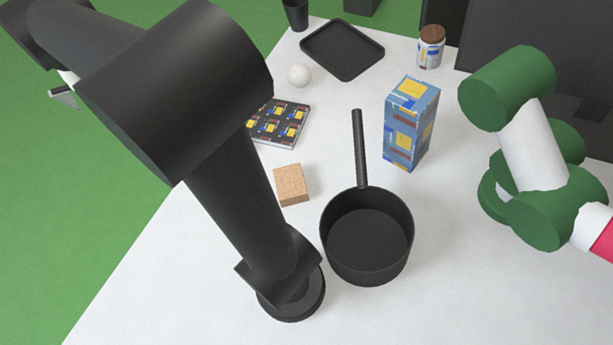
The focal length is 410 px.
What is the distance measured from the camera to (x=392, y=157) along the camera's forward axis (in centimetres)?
88.3

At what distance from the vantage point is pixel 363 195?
31.66 inches

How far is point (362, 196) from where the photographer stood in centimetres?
80.9

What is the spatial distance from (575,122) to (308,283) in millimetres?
667

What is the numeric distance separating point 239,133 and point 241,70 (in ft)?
0.220

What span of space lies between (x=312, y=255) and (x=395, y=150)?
1.057ft

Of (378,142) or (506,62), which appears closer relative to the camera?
(506,62)

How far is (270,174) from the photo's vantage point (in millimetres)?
931

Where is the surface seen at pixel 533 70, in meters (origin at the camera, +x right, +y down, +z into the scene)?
(0.348, -0.156, 0.630)

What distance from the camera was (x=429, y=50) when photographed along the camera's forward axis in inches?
38.07

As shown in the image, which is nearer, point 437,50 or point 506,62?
point 506,62

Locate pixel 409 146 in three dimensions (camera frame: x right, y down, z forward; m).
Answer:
(0.203, -0.051, 0.809)

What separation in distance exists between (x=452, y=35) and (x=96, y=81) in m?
1.912

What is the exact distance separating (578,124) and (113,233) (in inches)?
73.42

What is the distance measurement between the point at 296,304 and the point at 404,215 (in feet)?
0.846

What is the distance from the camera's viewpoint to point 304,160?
36.96 inches

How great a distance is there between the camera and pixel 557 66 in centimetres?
79.9

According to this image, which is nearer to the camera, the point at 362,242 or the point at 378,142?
the point at 362,242

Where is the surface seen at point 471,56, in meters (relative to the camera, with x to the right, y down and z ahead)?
(0.349, -0.245, 0.867)

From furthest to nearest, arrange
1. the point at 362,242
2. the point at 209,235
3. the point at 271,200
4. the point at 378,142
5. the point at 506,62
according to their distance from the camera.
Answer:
the point at 378,142, the point at 209,235, the point at 362,242, the point at 506,62, the point at 271,200

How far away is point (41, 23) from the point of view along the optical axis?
1.625ft

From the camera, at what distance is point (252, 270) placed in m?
0.618

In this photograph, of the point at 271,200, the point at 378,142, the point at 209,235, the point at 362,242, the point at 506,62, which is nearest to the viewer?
the point at 271,200
